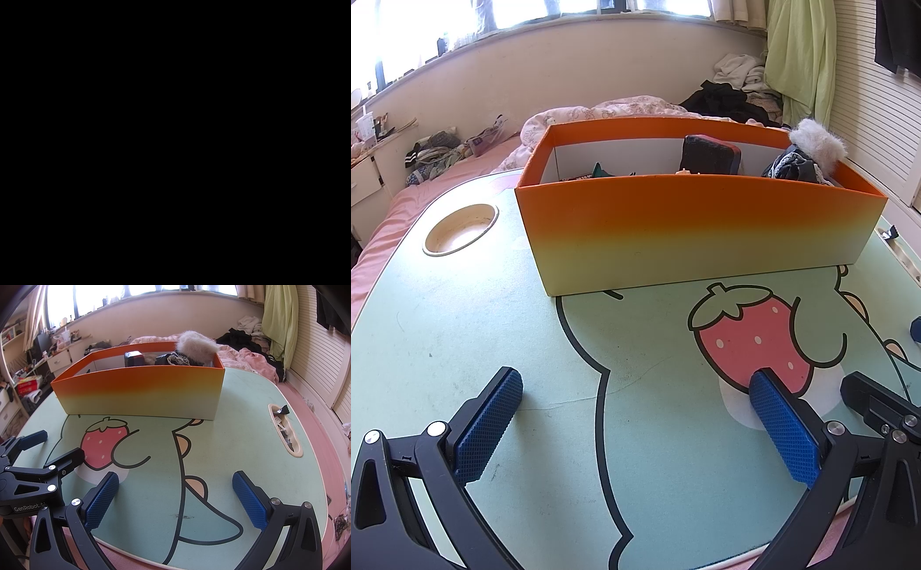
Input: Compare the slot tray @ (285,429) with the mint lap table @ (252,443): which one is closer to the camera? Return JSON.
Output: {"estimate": "mint lap table"}
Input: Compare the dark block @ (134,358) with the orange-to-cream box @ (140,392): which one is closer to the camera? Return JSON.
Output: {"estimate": "orange-to-cream box"}
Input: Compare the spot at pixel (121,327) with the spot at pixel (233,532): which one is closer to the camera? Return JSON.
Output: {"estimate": "spot at pixel (233,532)"}
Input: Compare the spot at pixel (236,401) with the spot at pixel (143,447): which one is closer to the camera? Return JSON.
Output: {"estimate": "spot at pixel (143,447)"}
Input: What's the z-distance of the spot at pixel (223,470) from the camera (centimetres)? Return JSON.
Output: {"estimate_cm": 11.8}
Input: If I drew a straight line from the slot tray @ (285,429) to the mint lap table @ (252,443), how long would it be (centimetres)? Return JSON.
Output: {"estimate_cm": 8.8}
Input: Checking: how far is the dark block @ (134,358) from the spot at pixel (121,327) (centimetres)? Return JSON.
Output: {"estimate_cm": 135.7}
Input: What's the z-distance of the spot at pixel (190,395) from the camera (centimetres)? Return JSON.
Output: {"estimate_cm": 13.6}
